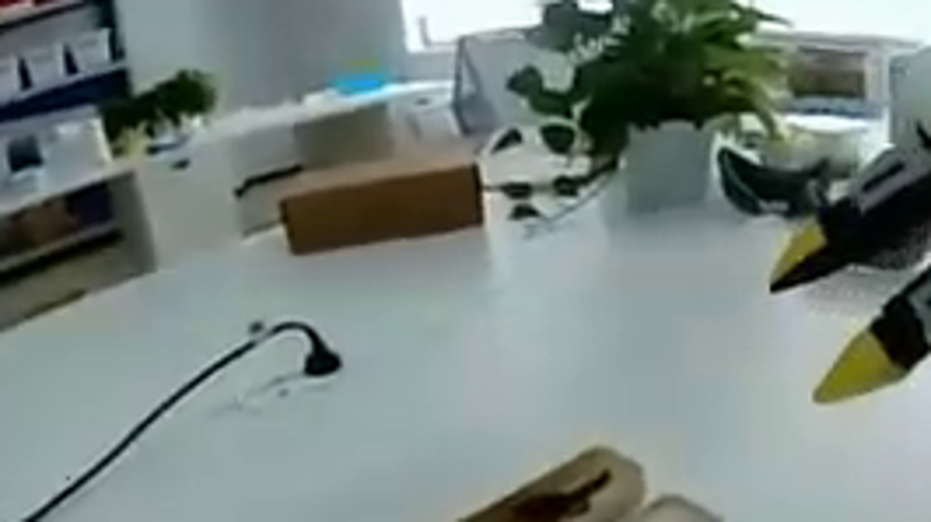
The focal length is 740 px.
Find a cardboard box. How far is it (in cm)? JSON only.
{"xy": [411, 194], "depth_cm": 106.7}
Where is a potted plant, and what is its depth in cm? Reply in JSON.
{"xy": [666, 61], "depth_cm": 93.9}
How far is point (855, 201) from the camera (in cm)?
31.6
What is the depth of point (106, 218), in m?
4.977
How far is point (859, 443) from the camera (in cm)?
47.8
